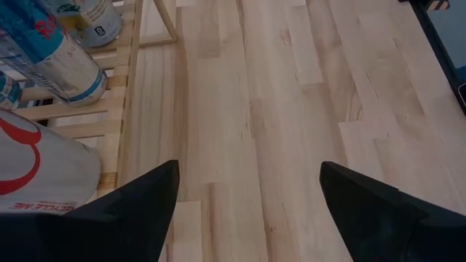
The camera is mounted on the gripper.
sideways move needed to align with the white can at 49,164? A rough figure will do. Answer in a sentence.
Relative to the jaws, the side-to-side position of the white can at 49,164 is 13cm left.
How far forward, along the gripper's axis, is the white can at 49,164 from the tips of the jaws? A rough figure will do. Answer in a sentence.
For the fingertips to be even with the white can at 49,164, the arm must advance 4cm.
